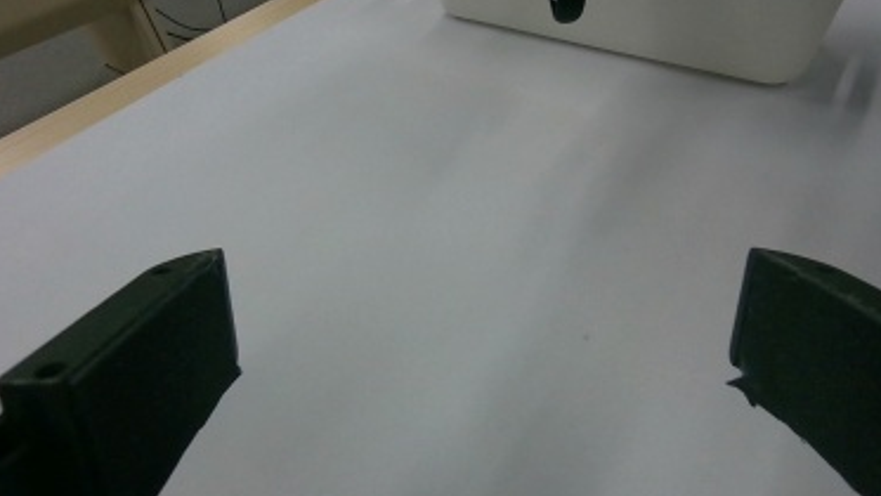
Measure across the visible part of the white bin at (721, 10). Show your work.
True span ≈ 25.7 cm
Edge pixels: (449, 14), (834, 14)
Span in the image = 834 - 449 = 385 px
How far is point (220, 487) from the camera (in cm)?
17.7
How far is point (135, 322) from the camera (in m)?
0.066
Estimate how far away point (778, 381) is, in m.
0.084
